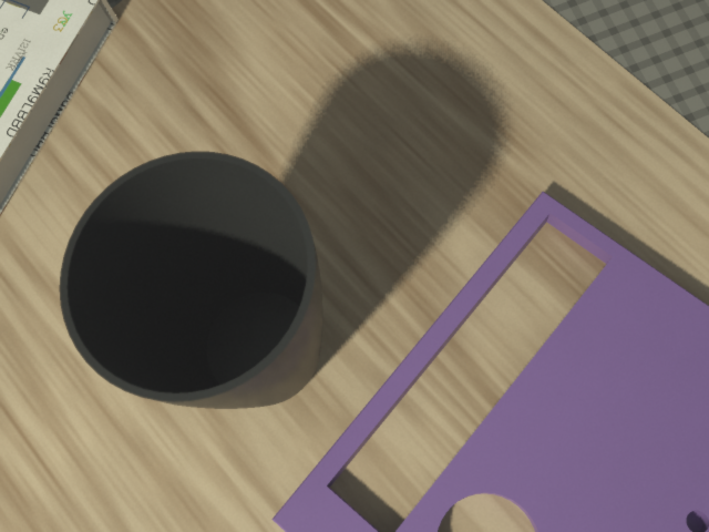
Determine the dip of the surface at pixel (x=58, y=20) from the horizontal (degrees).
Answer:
0
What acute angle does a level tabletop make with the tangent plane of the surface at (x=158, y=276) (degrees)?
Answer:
82
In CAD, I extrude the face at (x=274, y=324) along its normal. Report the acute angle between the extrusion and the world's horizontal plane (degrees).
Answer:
90
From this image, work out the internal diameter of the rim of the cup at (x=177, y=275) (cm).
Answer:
5.9
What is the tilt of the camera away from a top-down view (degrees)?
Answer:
19
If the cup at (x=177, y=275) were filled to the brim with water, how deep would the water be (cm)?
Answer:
8.6
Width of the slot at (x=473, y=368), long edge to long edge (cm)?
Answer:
2.5
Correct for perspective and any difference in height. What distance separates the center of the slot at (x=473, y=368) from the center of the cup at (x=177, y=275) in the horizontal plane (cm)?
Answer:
7.2
